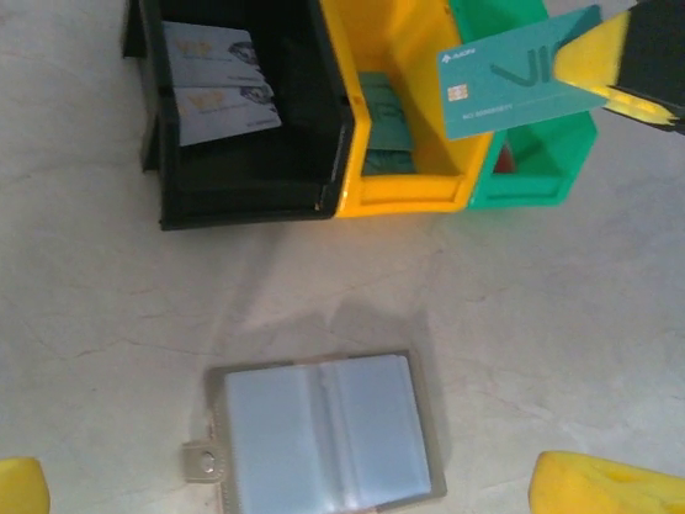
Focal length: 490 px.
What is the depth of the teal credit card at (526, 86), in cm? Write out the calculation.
Physical size ≈ 5.4 cm
Edges: (513, 30), (534, 121)
Size in the image = √((534 − 513)² + (121 − 30)²) = 93 px
Depth = focal length × physical size / size in the image = 490 × 5.4 / 93 = 28.5 cm
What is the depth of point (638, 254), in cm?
51.0
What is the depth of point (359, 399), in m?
0.330
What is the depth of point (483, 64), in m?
0.283
